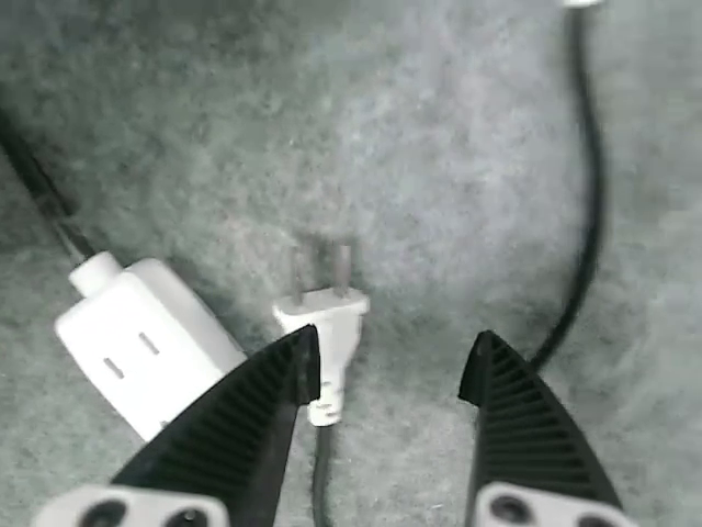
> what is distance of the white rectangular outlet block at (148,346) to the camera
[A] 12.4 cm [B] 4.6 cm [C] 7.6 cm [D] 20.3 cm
A
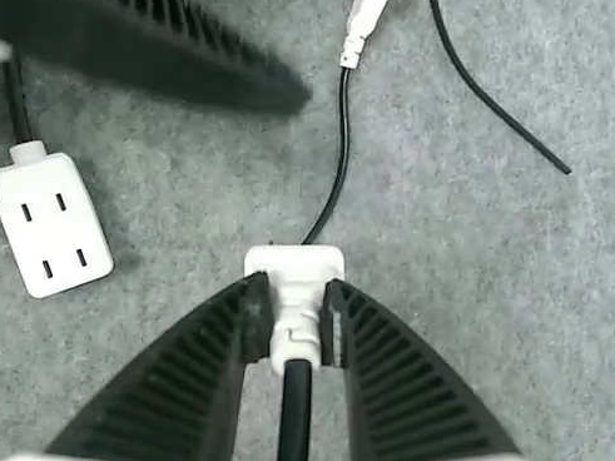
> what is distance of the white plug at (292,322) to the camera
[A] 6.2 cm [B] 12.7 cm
B
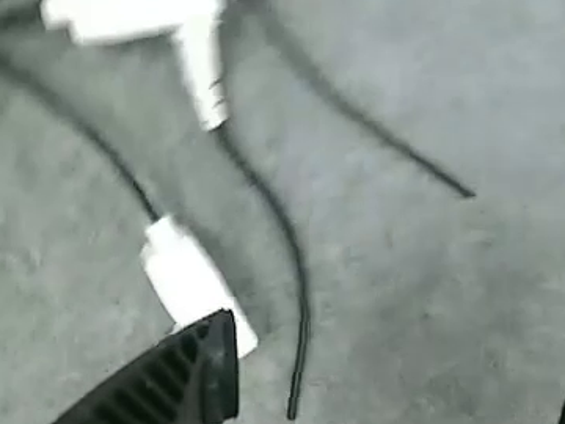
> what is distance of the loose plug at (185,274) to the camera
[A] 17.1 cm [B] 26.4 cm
B
